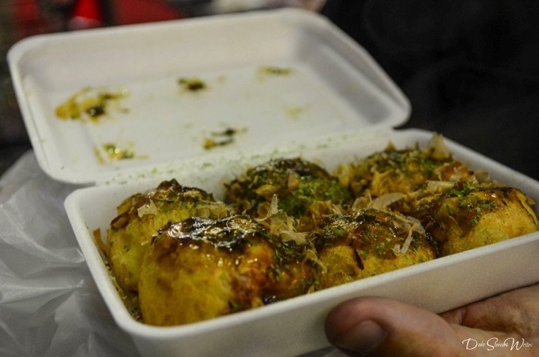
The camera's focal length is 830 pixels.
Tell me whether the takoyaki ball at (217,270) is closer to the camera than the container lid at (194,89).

Yes

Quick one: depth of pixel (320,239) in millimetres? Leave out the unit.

255

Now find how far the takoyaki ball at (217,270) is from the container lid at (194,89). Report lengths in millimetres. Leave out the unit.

185

